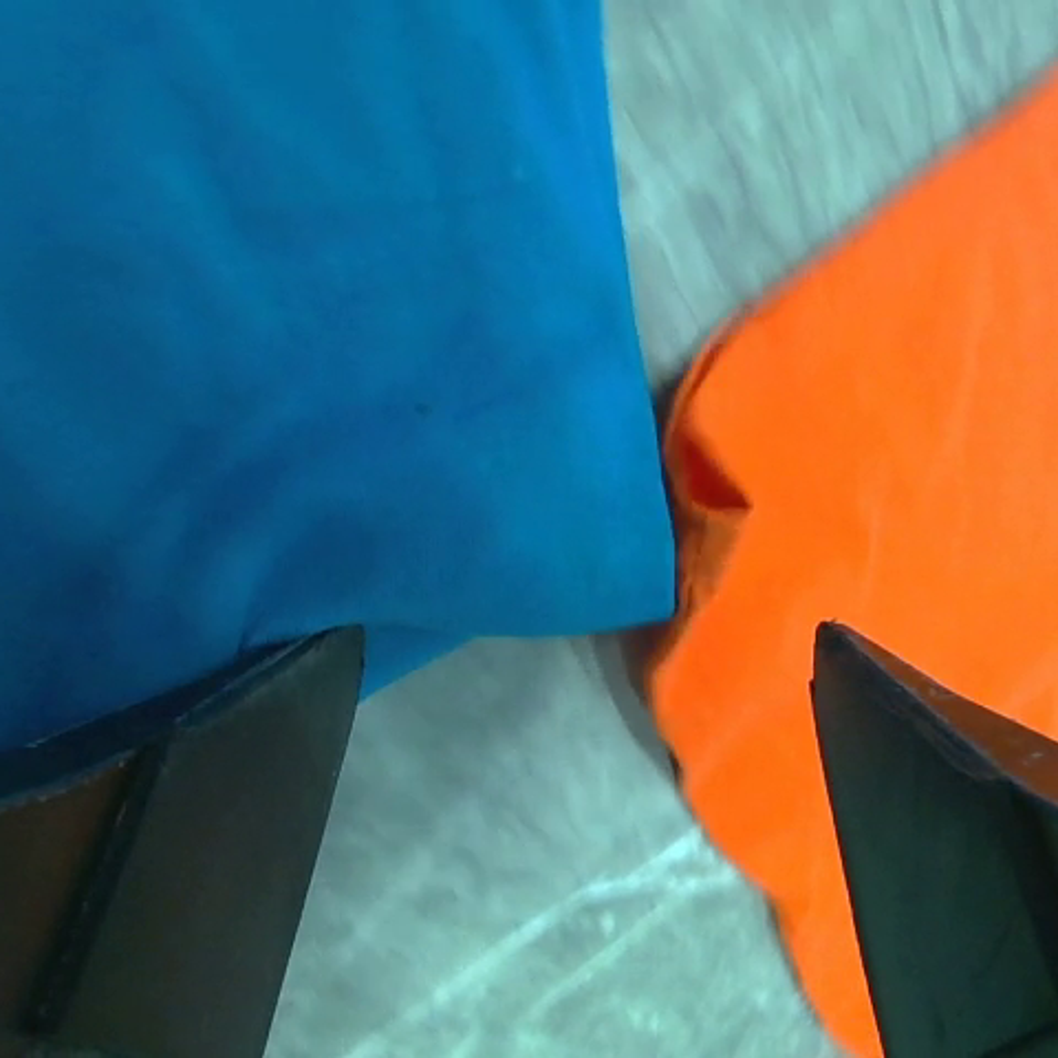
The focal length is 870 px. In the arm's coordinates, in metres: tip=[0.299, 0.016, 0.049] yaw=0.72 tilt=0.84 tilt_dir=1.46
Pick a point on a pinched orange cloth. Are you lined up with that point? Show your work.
Pinched orange cloth: at (1006, 441)
Where the gripper would land if lowered straight down: (503, 589)
Error right in the image ≈ 0.206 m
Error up in the image ≈ -0.002 m
Image right, in the arm's axes = (cos(yaw), sin(yaw)) = (cos(0.72), sin(0.72)) = (0.752, 0.659)
Image up, in the arm's axes = (-sin(yaw), cos(yaw)) = (-0.659, 0.752)
Move = error right × image right + error up × image up = 0.206 × (0.752, 0.659) + (-0.002) × (-0.659, 0.752) = (0.156, 0.134) m
Target = tip + move = (0.299, 0.016) + (0.156, 0.134) = (0.455, 0.150) m
Distance to move = √(0.156² + 0.134²) = 0.206 m
Lined up (within 0.02 m)? 0.206 ≥ 0.02, so no
